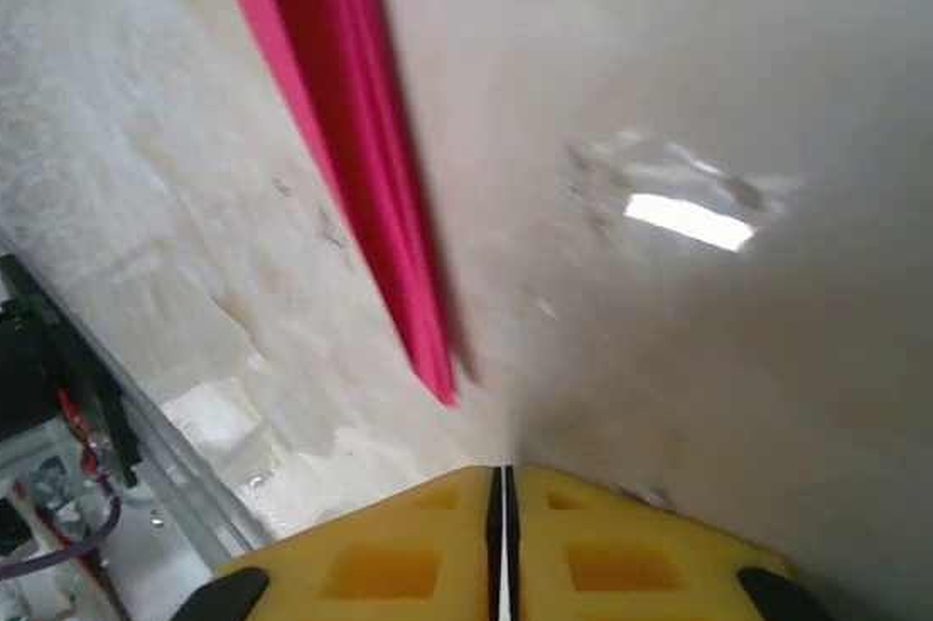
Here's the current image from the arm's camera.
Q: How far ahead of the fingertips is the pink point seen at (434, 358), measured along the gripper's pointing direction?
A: About 0.4 in
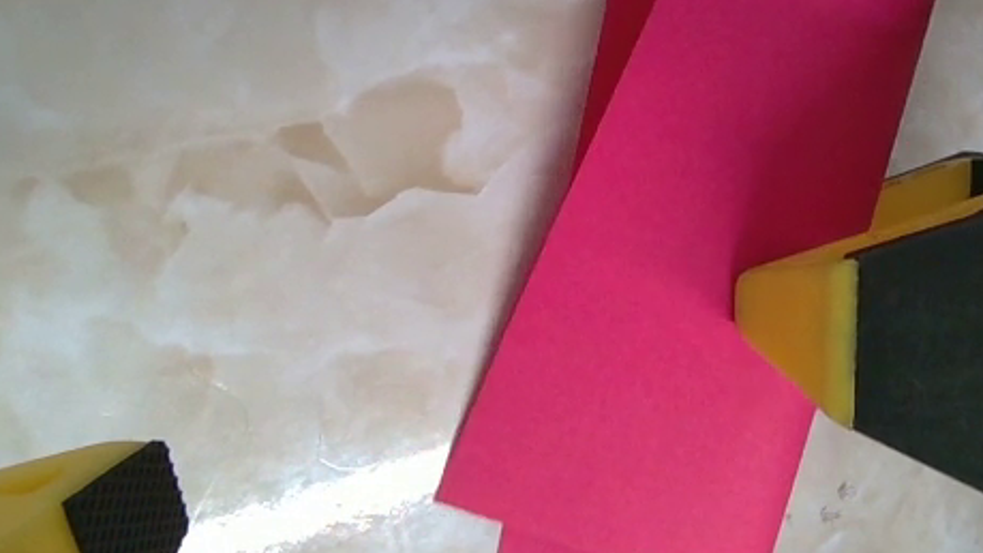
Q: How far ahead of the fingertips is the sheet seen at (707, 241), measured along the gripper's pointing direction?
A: About 4.2 in
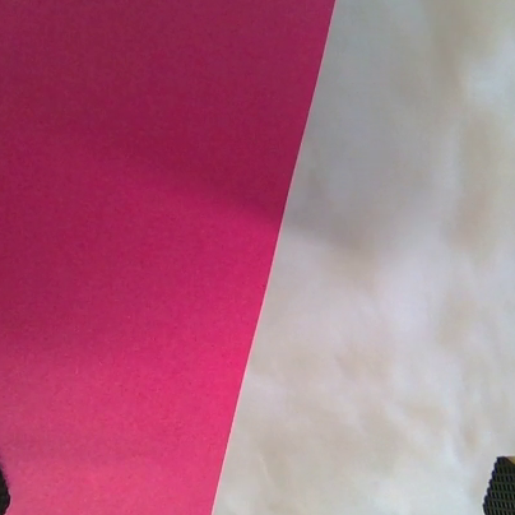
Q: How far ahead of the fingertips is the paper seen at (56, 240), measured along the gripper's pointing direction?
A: About 0.5 in
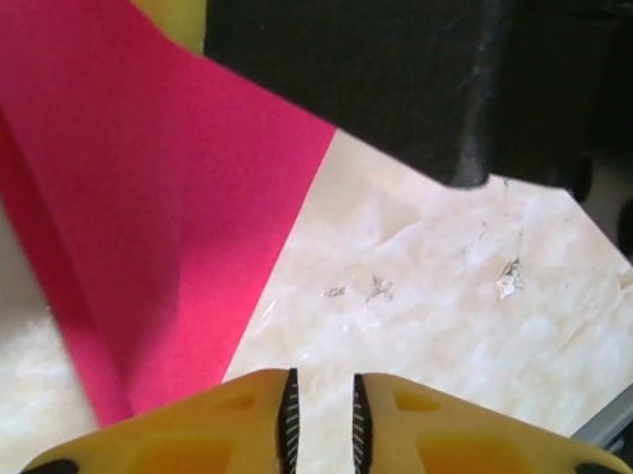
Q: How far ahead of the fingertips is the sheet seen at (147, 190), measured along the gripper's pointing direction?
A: About 1.2 in
